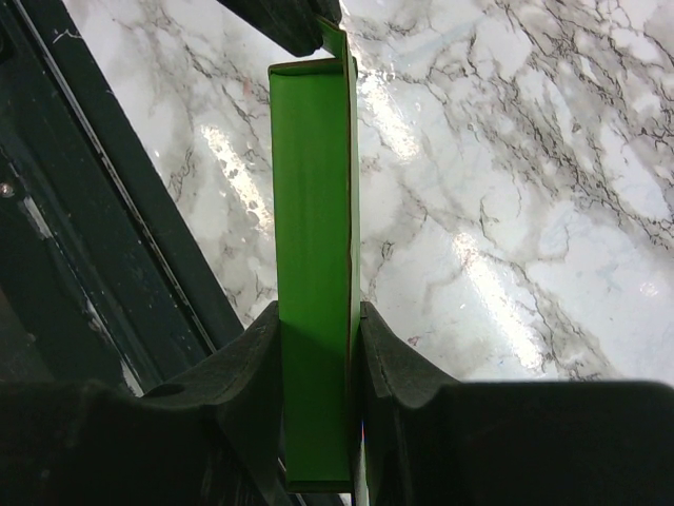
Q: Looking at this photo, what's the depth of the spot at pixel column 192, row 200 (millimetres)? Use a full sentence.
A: Judging by eye, the spot at pixel column 192, row 200 is 310mm from the camera.
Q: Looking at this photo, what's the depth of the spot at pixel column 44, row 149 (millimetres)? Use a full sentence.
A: Judging by eye, the spot at pixel column 44, row 149 is 319mm from the camera.
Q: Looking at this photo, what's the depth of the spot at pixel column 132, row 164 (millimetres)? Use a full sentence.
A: Judging by eye, the spot at pixel column 132, row 164 is 315mm from the camera.
